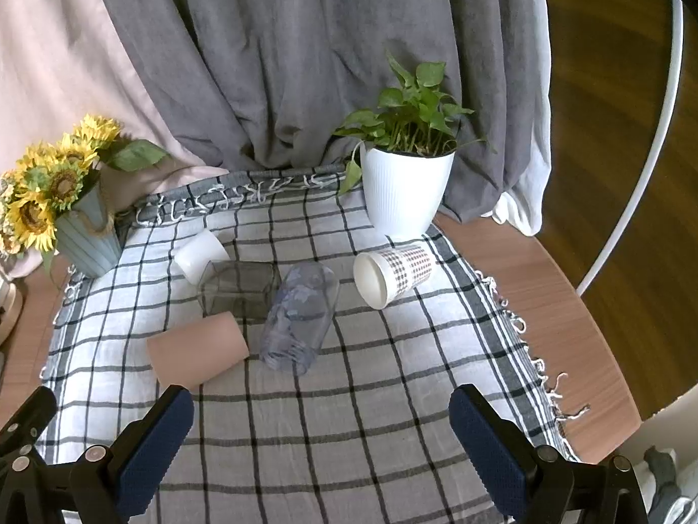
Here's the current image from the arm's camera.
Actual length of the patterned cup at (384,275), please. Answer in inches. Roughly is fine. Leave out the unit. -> 4
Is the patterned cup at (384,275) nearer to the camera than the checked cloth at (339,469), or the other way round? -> checked cloth
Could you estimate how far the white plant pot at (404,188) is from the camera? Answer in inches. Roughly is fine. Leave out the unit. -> 16
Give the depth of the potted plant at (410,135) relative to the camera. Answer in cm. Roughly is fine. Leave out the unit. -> 40
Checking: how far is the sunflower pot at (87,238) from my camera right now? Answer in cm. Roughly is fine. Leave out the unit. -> 41
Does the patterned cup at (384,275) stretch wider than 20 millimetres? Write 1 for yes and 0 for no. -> 1
